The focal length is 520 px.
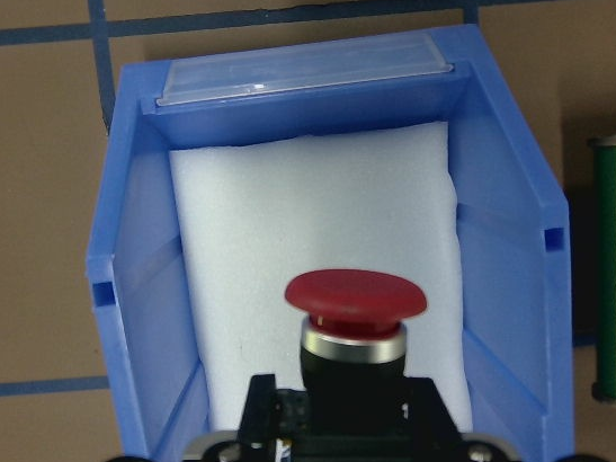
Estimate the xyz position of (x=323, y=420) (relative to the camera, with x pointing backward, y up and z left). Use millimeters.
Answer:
(-131, -47, -4)

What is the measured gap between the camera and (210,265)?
330 mm

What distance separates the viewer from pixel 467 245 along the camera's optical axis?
31.6 cm

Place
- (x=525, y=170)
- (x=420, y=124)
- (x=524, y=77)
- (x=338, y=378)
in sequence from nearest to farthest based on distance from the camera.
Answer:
1. (x=338, y=378)
2. (x=525, y=170)
3. (x=420, y=124)
4. (x=524, y=77)

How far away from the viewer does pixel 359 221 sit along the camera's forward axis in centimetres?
32.8

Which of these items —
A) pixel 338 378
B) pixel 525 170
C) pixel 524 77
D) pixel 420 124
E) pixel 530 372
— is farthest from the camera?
pixel 524 77

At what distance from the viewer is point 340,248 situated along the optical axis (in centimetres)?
33.1

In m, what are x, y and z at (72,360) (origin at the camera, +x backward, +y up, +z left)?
(-0.368, -0.090, 0.165)

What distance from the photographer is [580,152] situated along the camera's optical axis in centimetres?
35.5

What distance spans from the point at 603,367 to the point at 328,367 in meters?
0.25

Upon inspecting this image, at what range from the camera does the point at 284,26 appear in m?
0.33

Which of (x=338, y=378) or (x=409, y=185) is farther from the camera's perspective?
(x=409, y=185)

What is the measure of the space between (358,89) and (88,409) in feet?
0.95

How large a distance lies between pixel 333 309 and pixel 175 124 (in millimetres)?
188

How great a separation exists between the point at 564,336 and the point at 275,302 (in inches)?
6.72

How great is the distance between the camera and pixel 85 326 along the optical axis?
14.32 inches

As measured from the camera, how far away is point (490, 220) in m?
0.28

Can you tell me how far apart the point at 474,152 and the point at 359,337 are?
0.574 feet

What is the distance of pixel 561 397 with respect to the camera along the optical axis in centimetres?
23.4

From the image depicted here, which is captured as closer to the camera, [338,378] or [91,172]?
[338,378]

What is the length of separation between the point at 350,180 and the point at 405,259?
0.06 m

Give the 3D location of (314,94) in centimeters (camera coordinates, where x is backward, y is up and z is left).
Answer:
(-28.0, 7.4, -0.4)
